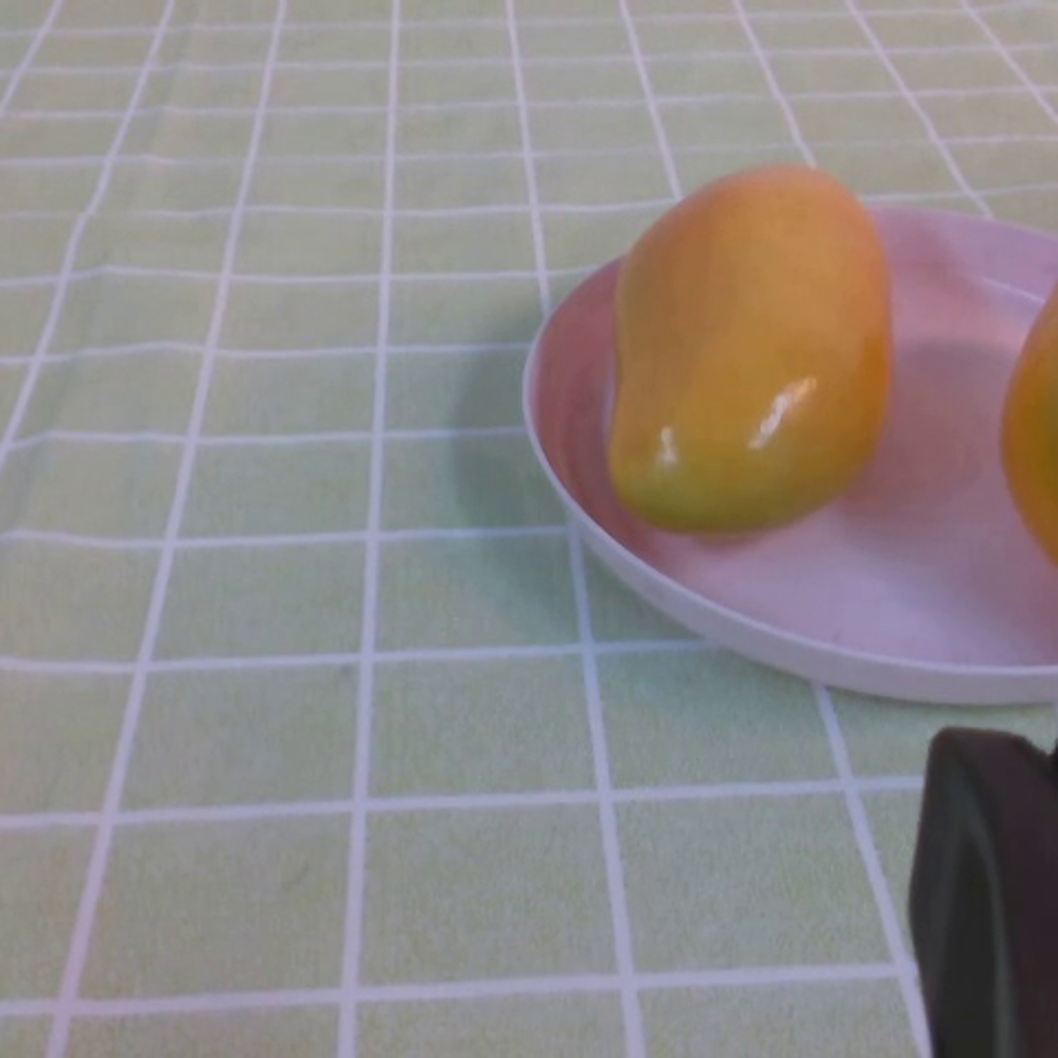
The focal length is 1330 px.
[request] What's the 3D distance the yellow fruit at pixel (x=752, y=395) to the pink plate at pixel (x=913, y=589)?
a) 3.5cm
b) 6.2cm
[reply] b
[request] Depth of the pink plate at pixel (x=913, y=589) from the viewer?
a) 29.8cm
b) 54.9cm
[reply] a
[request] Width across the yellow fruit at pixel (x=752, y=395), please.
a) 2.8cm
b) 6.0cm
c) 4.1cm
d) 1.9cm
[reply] b
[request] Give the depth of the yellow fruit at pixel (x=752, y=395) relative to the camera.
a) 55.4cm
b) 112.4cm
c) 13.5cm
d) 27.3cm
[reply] d
